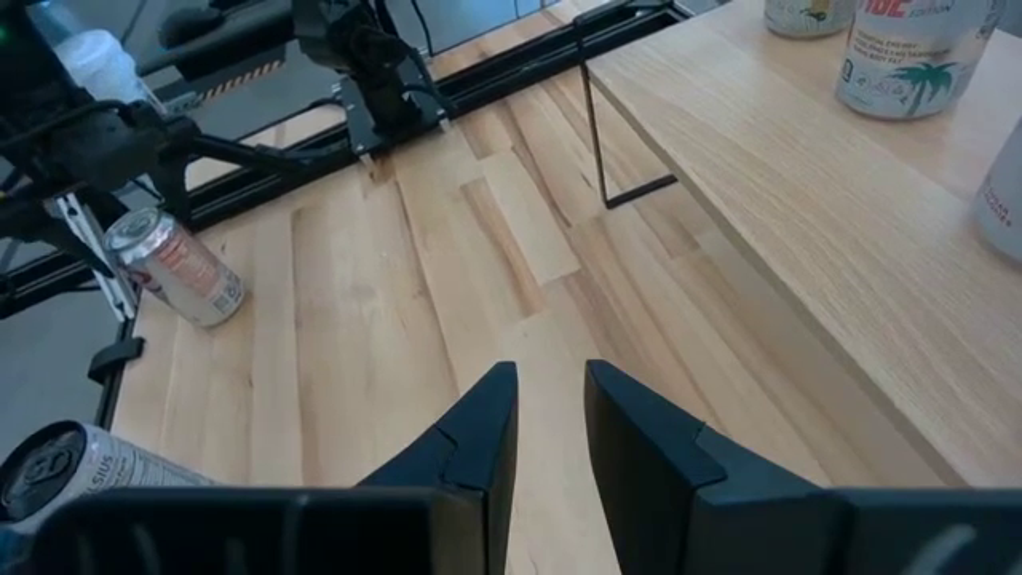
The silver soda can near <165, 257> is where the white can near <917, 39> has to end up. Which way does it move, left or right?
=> left
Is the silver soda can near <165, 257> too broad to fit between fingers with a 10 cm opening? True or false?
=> False
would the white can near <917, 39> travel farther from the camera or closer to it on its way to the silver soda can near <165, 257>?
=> farther
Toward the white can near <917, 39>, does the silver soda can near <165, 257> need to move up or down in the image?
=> up
